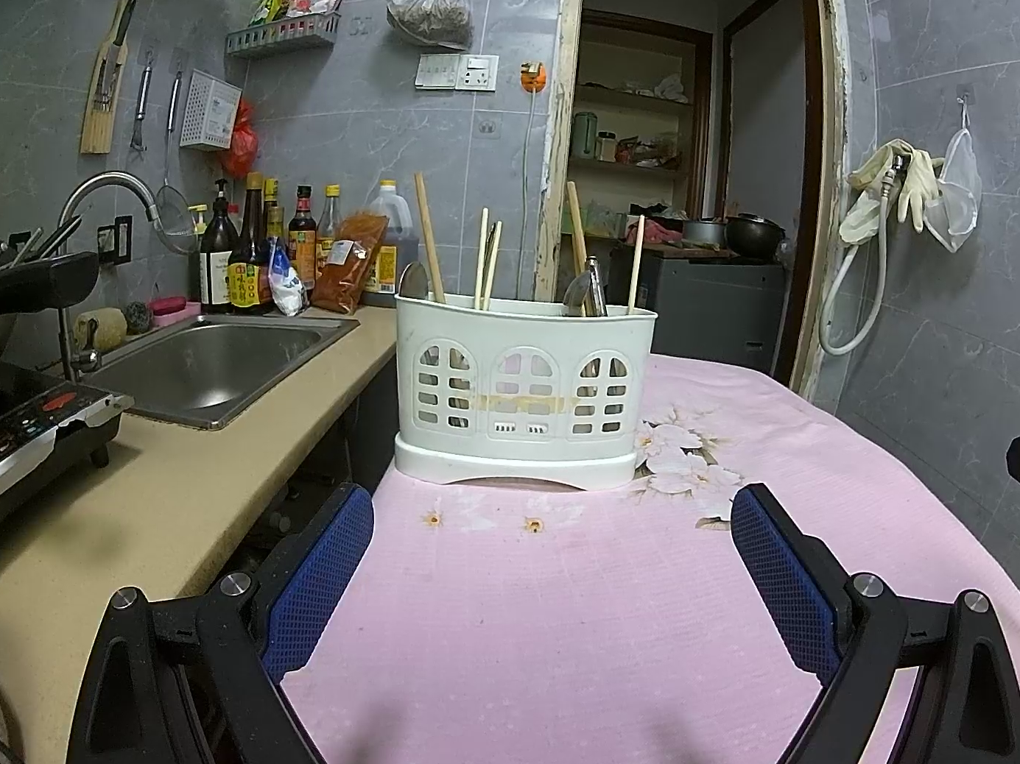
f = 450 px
Grasp planning: width of the white plastic utensil caddy @ (518,387)?
[a] 36cm [b] 17cm
b
Could you tell me how far apart the doorway @ (624,32) and the white plastic utensil caddy @ (518,387) really are?
[a] 108cm [b] 50cm [c] 232cm [d] 23cm
c
